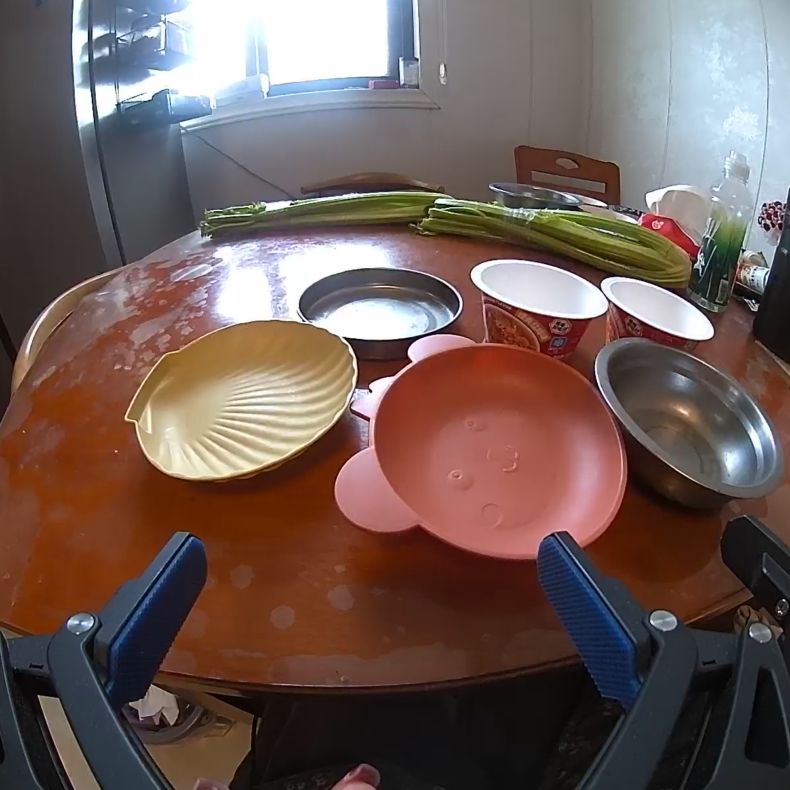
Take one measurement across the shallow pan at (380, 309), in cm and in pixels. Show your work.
Actual span ~ 13.8 cm
Opposite edges: (299, 314), (460, 314)
Span in pixels = 460 - 299 = 161 px
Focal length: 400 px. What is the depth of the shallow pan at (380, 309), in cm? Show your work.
Distance from the camera = focal length * actual span / span in pixels = 400 * 13.8 / 161 = 34.3 cm
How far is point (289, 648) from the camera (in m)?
0.142
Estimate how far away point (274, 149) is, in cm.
115.1
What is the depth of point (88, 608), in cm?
14.4
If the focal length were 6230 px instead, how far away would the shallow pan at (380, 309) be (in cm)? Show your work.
Distance from the camera = focal length * actual span / span in pixels = 6230 * 13.8 / 161 = 534.0 cm
